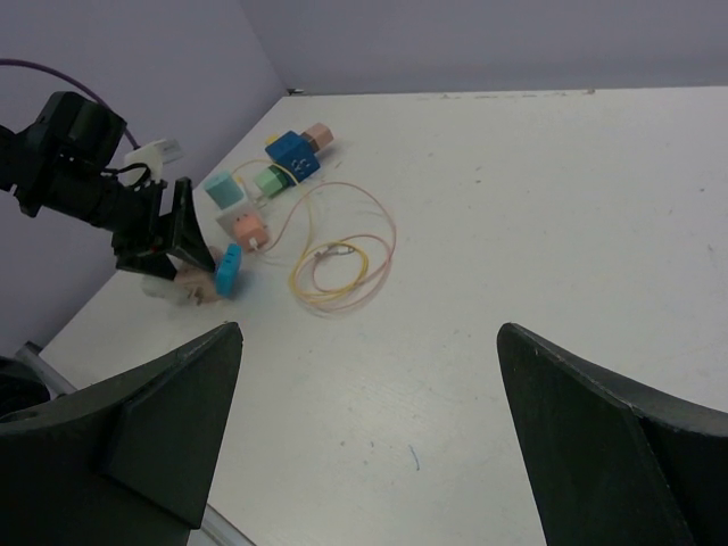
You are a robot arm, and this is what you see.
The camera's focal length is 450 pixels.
What's the distance to pixel (628, 358) from the camera position in inches? 15.3in
How far is pixel (399, 485) located from pixel (421, 224) in inches? 12.6in
Length of the straight line joining pixel (660, 100) and pixel (611, 298) in inches? 12.5in
